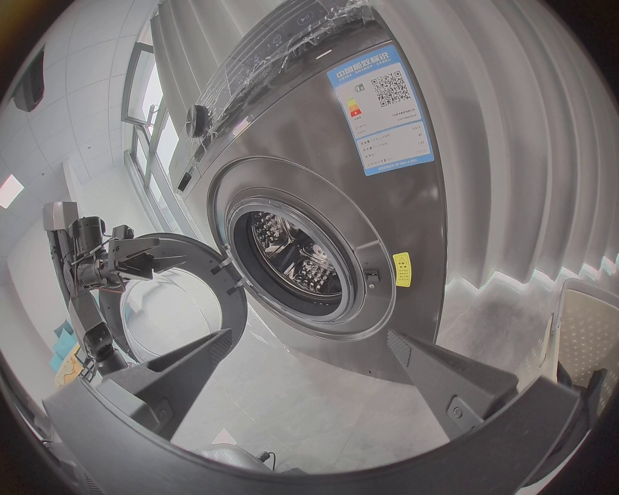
Q: How much distance separates the camera from the spot at (301,160)?
A: 7.1 inches
B: 14.9 inches
C: 3.4 inches
D: 31.2 inches
A: A
Q: Estimate the real-world distance between the spot at (427,335) and the spot at (344,245).
A: 8.5 inches
B: 68.5 inches
C: 17.0 inches
D: 34.1 inches
A: A
Q: Report the depth value at the spot at (266,334).
A: 31.7 inches
B: 151.1 inches
C: 14.5 inches
D: 69.2 inches
A: A
Q: Estimate the camera's range to the spot at (454,247).
A: 98.8 inches
B: 34.8 inches
C: 58.7 inches
D: 20.7 inches
A: D
Q: how about the spot at (379,238), is it farther than 10 inches from the camera
A: Yes
B: No
A: B
